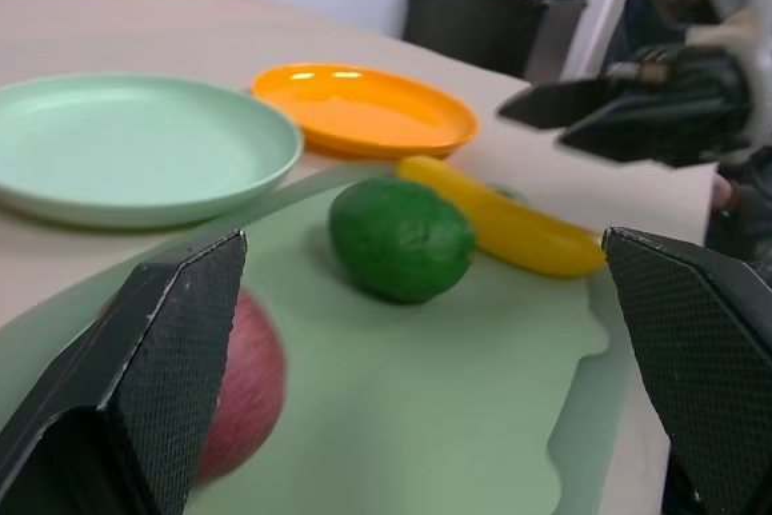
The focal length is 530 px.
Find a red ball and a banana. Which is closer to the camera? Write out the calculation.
Red ball: pixel (252, 384), depth ≈ 14.1 cm
Banana: pixel (526, 238), depth ≈ 28.8 cm
Depths: 14.1 < 28.8
Answer: red ball
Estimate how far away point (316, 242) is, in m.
0.280
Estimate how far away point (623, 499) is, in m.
0.178
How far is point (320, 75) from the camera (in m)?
0.518
